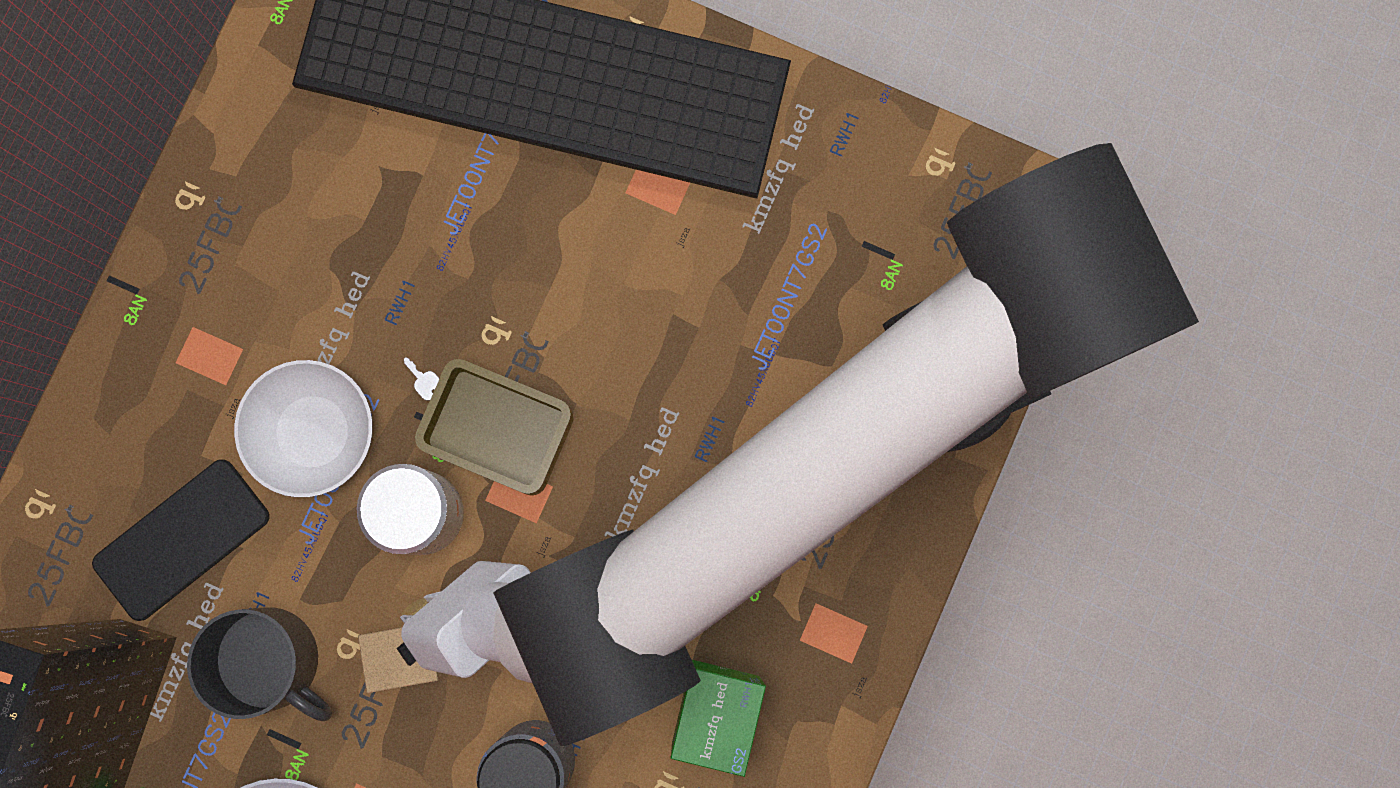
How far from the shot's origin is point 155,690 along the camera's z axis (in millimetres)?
1410

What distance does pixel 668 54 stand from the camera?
1467mm

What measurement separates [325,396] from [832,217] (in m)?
0.483

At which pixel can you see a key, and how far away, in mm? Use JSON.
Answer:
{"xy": [423, 380], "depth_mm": 1448}

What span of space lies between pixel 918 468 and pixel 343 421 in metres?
0.667

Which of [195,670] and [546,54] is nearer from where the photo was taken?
[195,670]

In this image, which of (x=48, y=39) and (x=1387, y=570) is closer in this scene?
(x=48, y=39)

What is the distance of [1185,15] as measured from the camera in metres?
2.314

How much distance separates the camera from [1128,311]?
0.849m

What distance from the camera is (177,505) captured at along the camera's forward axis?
1.429 metres

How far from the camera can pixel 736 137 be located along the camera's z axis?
1462 millimetres

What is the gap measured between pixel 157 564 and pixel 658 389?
46.6 cm

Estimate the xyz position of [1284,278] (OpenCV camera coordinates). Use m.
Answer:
(0.820, -0.162, 2.274)

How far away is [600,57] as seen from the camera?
1.467 m

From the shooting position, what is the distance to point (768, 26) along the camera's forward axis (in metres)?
2.308

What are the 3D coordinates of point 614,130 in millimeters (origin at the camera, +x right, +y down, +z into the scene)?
(-77, -238, 1463)

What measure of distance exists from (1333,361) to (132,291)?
1611mm

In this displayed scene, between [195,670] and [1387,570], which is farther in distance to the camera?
[1387,570]

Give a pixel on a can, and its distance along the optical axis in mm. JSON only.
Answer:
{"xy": [409, 510], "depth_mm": 1328}
